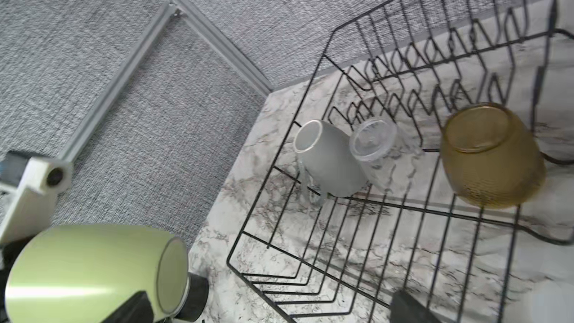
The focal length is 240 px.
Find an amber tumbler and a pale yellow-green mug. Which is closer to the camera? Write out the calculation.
Amber tumbler: pixel (493, 164), depth ≈ 19.9 cm
Pale yellow-green mug: pixel (80, 268), depth ≈ 16.8 cm
Comparison: 16.8 < 19.9
Closer to the camera: pale yellow-green mug
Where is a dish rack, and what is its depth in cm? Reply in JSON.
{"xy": [325, 261], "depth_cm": 38.5}
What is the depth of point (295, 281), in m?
0.41
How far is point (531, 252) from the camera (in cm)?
22.5
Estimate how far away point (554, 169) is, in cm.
24.1
